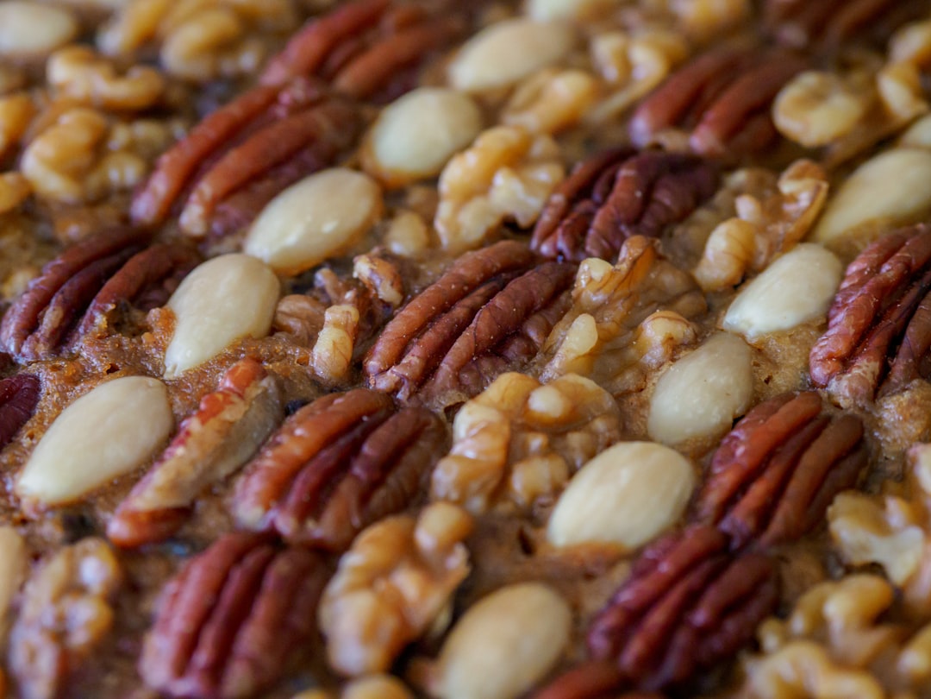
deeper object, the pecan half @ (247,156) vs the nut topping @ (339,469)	pecan half
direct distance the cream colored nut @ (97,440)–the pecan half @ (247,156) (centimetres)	4.8
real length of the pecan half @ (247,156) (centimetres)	3.3
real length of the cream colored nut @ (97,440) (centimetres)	2.1
